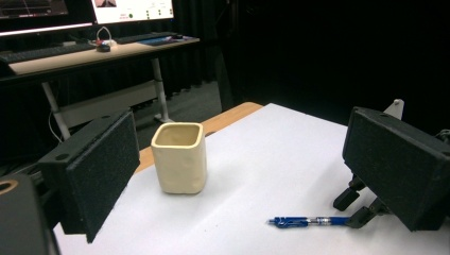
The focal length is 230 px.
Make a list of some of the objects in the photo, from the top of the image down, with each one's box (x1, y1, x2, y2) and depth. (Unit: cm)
- black keyboard: [114, 32, 178, 45], 146.1 cm
- black keyboard: [0, 44, 96, 64], 110.5 cm
- cream ceramic cup: [151, 122, 207, 193], 36.3 cm
- blue pen: [267, 217, 349, 228], 35.2 cm

